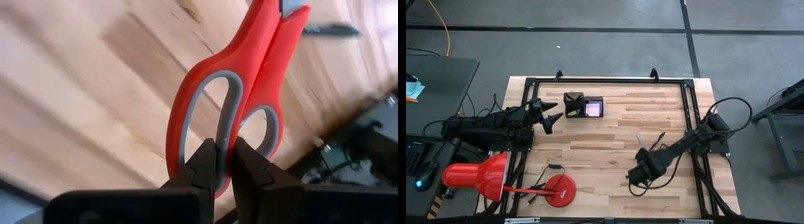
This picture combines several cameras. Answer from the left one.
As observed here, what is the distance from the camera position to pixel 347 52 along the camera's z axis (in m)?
0.260

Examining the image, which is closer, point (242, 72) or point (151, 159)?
point (242, 72)

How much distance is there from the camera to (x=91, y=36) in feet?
0.585

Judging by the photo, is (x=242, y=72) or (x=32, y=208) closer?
(x=242, y=72)

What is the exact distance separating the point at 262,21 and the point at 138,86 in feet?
0.515

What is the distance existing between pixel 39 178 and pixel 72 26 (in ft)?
0.555

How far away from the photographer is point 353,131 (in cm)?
28.0

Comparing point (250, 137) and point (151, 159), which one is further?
point (250, 137)

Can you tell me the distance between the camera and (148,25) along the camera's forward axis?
0.187m

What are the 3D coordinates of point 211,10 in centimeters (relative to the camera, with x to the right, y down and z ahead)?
(0.8, -9.9, 19.5)

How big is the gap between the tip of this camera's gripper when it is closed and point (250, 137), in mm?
173

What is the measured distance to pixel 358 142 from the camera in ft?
0.899

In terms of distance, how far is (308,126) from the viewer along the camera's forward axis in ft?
0.978

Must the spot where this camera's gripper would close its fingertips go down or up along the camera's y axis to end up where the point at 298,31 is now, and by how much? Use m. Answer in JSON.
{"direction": "up", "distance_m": 0.055}

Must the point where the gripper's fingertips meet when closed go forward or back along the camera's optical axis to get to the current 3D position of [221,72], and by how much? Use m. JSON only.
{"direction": "back", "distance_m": 0.028}

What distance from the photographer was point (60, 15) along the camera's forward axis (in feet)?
0.545

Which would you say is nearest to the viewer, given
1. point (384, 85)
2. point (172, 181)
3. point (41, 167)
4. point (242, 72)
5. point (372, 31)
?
point (172, 181)

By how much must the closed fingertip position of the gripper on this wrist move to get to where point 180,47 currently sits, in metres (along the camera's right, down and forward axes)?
(-0.034, -0.084, 0.093)

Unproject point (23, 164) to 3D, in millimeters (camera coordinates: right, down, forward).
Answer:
(-189, 55, 208)

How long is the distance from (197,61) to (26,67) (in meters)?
0.153

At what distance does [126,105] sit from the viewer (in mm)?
213

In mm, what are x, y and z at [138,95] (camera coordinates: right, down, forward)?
(-68, -17, 212)

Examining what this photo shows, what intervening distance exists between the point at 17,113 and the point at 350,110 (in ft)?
1.379

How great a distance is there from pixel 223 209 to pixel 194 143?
0.473ft

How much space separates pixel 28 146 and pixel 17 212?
93mm

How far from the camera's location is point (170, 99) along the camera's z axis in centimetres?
22.3

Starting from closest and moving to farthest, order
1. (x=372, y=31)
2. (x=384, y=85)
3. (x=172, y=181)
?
1. (x=172, y=181)
2. (x=372, y=31)
3. (x=384, y=85)
